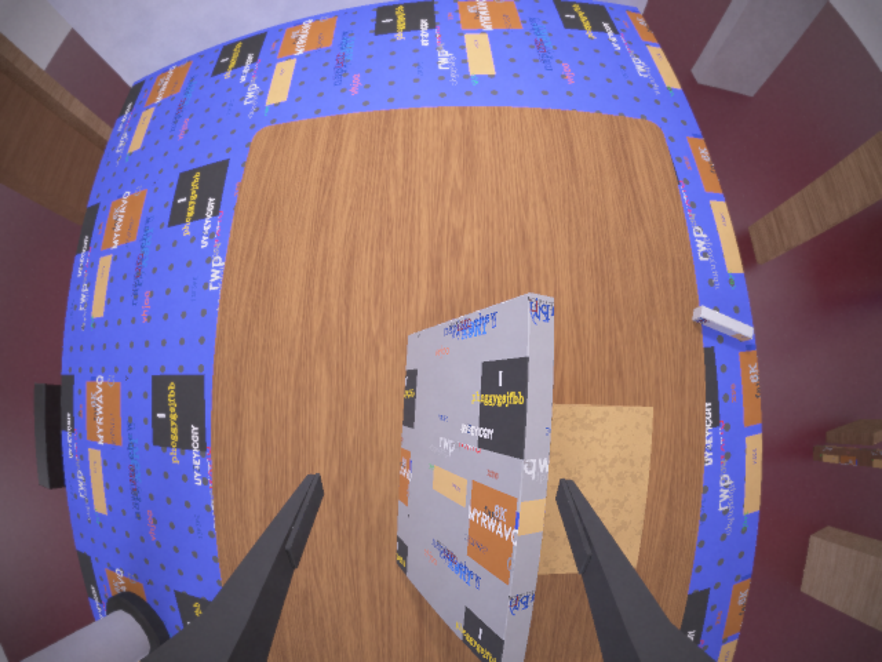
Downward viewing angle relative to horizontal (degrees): 80
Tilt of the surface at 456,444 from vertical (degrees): 28
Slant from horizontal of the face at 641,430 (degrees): 0
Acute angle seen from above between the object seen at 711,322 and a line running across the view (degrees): 18
